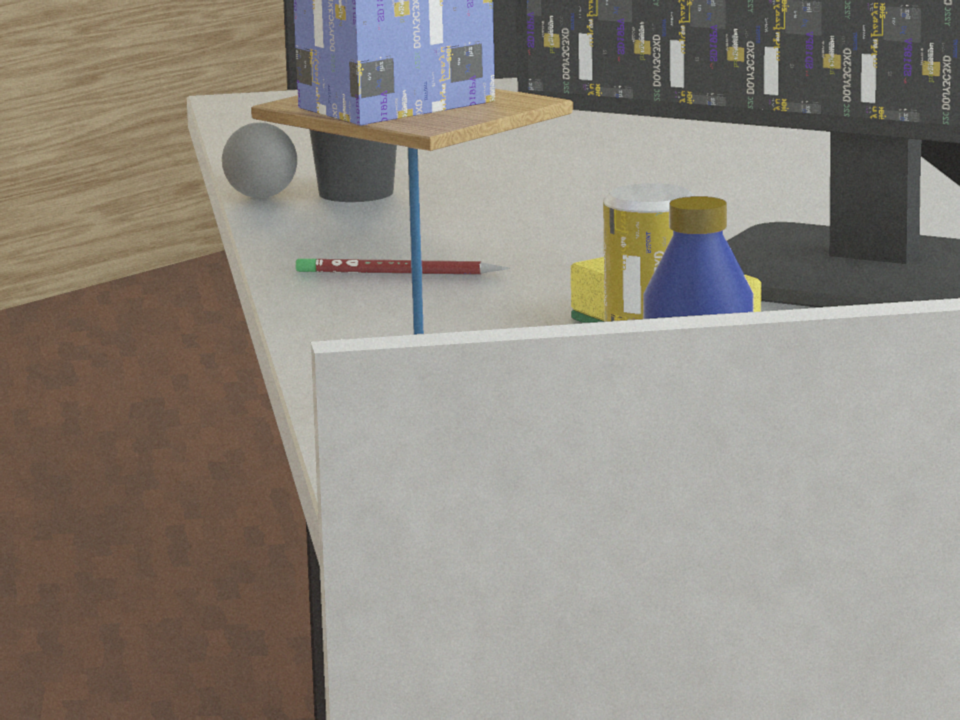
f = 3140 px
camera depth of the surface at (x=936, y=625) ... 1.6 m
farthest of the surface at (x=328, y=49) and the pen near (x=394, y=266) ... the pen near (x=394, y=266)
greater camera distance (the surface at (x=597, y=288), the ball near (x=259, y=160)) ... the ball near (x=259, y=160)
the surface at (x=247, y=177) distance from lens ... 2.3 m
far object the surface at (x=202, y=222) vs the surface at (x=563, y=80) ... the surface at (x=202, y=222)
